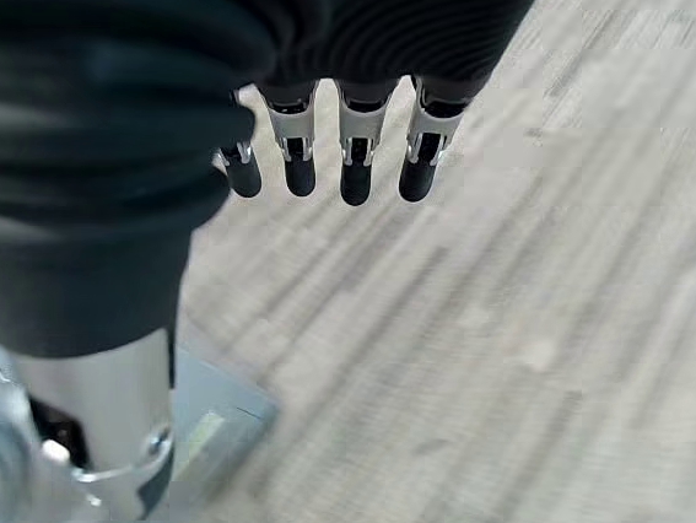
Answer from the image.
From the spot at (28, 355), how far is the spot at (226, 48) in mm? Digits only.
56
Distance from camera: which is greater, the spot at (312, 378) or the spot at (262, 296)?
spot at (262, 296)
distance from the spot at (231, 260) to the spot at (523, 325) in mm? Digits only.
536
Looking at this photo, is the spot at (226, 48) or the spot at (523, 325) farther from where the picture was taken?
spot at (523, 325)
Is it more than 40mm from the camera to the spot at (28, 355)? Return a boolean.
true
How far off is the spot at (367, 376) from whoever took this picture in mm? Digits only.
586
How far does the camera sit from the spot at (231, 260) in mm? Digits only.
772
